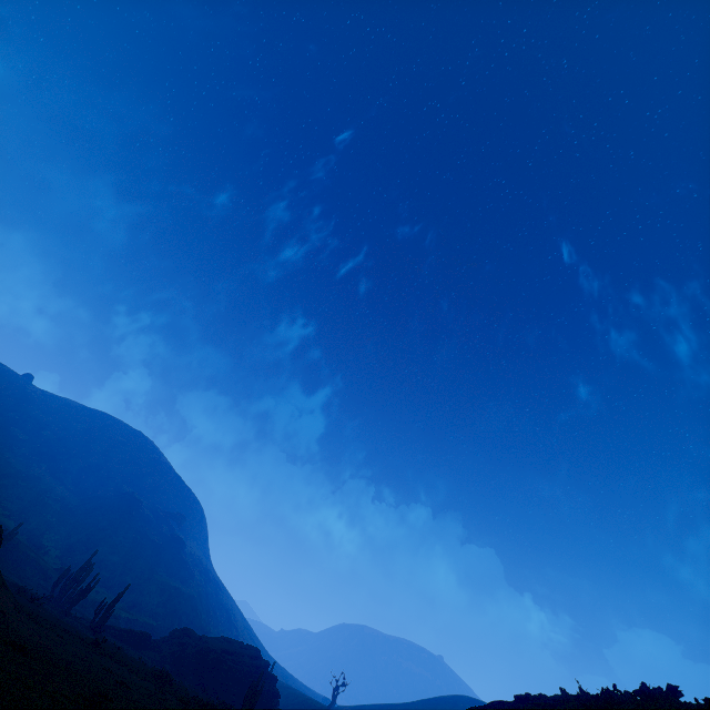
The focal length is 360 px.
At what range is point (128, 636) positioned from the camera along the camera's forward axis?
119 ft

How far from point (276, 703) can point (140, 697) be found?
126ft

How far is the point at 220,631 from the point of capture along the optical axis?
75.6 metres

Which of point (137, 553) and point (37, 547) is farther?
point (137, 553)

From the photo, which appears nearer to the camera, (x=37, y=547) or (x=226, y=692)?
(x=226, y=692)

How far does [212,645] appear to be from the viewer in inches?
1506

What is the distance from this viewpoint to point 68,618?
2959 centimetres

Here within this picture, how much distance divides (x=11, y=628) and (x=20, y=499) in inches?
3034

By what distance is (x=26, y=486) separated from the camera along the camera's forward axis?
230 ft

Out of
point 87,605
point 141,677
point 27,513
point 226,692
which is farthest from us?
point 27,513

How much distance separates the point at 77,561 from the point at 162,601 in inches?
654

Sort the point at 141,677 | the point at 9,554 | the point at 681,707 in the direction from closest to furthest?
the point at 681,707
the point at 141,677
the point at 9,554

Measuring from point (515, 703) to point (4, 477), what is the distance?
91530 millimetres

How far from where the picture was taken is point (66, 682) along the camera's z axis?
888 cm

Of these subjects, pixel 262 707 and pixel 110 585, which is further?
pixel 110 585

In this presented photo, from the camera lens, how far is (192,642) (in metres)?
39.2

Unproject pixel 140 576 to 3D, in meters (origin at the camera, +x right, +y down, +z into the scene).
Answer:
(-41.61, 42.90, 68.81)

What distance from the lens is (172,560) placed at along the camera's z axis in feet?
260

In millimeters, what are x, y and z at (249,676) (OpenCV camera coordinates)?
(-11247, 34095, 37688)

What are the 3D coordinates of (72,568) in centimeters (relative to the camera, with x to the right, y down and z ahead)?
(-4846, 3666, 6094)

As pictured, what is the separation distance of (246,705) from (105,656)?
1354 cm

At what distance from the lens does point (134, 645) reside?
36.3 metres

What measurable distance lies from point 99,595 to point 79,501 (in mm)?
27637
